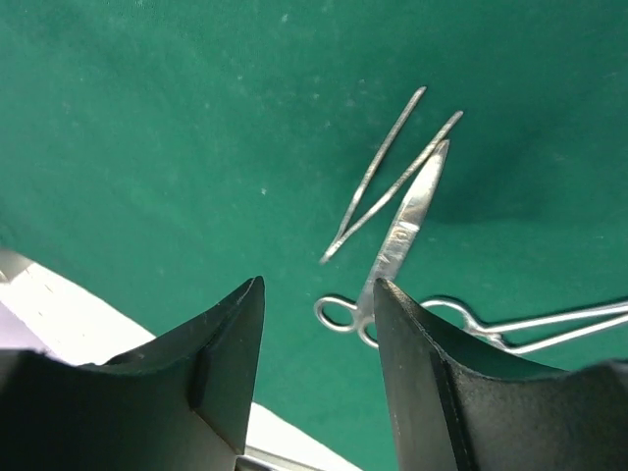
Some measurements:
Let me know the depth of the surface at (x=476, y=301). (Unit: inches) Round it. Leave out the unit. 7
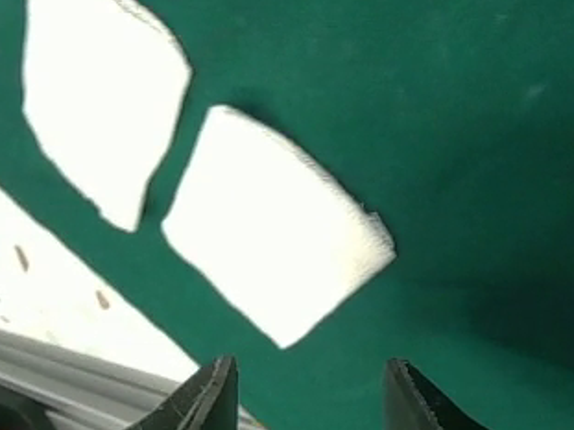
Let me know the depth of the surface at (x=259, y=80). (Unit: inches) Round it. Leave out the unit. 6
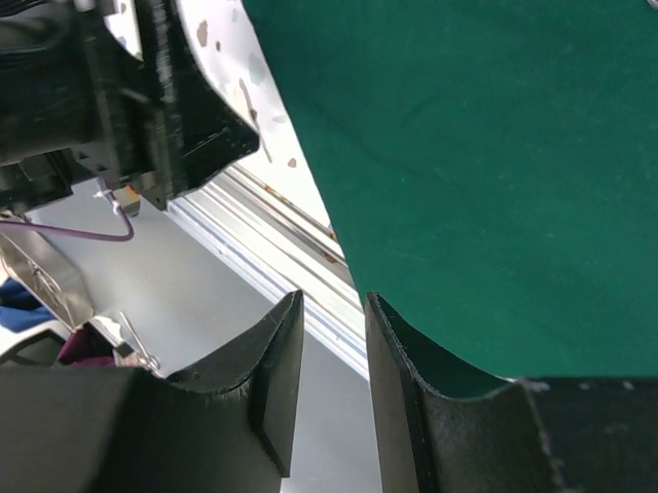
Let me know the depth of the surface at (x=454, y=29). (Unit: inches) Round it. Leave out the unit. 8
